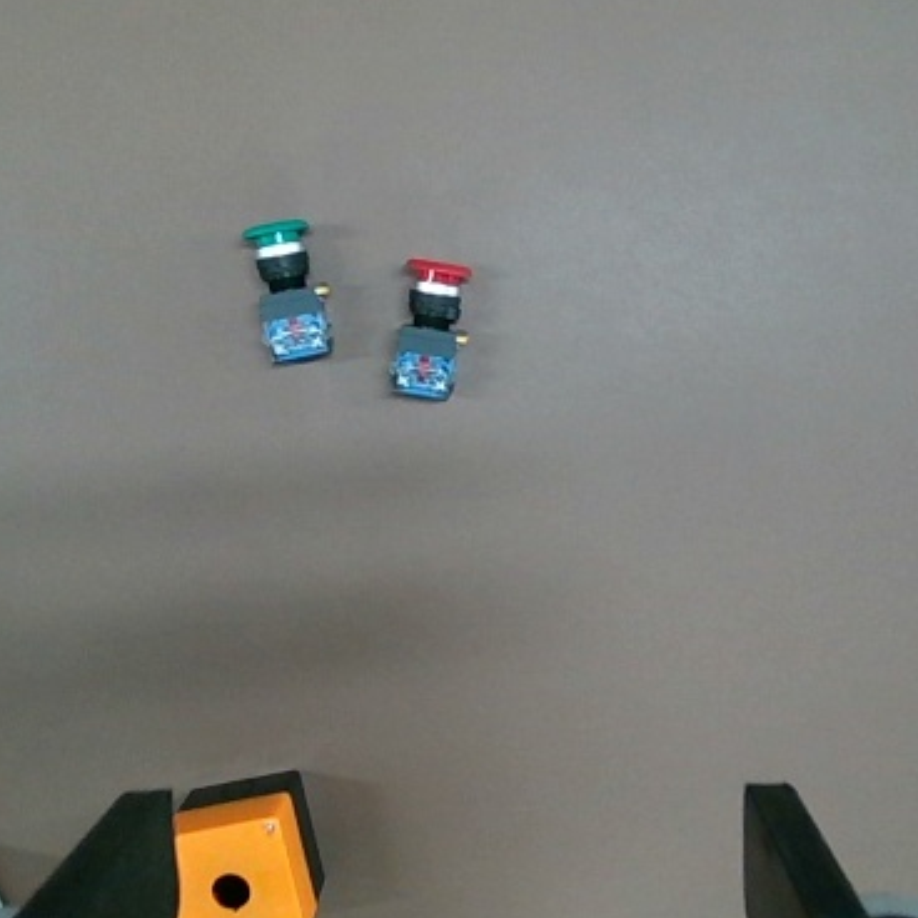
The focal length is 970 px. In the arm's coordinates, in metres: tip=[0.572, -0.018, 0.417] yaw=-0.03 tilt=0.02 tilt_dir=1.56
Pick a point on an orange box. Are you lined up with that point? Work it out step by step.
Orange box: pixel (245, 849)
Spot straight below the gripper: (500, 486)
Error right in the image ≈ -0.146 m
Error up in the image ≈ -0.197 m
Image right, in the arm's axes = (cos(yaw), sin(yaw)) = (cos(-0.03), sin(-0.03)) = (1.000, -0.030)
Image up, in the arm's axes = (-sin(yaw), cos(yaw)) = (0.030, 1.000)
Move = error right × image right + error up × image up = -0.146 × (1.000, -0.030) + (-0.197) × (0.030, 1.000) = (-0.152, -0.193) m
Target = tip + move = (0.572, -0.018) + (-0.152, -0.193) = (0.420, -0.211) m
Distance to move = √((-0.152)² + (-0.193)²) = 0.246 m
Lined up (within 0.02 m)? 0.246 ≥ 0.02, so no
